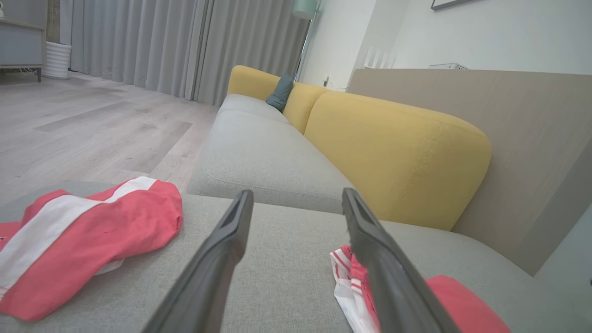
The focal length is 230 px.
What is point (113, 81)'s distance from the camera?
119.15 inches

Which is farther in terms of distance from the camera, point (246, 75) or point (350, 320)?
point (246, 75)

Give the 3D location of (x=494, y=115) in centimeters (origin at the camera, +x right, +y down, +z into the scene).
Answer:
(70.6, -21.7, 77.9)

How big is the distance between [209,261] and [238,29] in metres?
3.869

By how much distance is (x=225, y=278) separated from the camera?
7.1 cm

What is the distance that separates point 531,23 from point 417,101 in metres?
0.565

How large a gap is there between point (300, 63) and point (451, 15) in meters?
2.424

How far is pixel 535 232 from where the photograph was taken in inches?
25.10

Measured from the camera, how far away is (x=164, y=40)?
2.995 m

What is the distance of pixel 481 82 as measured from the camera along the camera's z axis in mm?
837

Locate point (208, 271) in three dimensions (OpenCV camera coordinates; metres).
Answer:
(-0.026, 0.028, 0.066)

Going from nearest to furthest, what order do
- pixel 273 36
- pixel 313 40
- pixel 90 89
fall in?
pixel 90 89, pixel 313 40, pixel 273 36

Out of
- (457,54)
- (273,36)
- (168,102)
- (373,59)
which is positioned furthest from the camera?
(273,36)

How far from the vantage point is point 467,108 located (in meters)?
0.878

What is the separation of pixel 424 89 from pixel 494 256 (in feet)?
2.764

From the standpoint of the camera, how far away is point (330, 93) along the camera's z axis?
57.11 inches

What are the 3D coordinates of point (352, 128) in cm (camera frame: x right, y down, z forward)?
(25.9, -22.1, 104.5)

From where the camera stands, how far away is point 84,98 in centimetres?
195.8

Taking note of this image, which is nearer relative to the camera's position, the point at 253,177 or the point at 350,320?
the point at 350,320

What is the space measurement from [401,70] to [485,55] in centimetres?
40.5

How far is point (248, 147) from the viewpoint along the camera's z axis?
813mm

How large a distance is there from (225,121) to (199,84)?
266.5cm

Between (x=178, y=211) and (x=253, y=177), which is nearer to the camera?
(x=178, y=211)
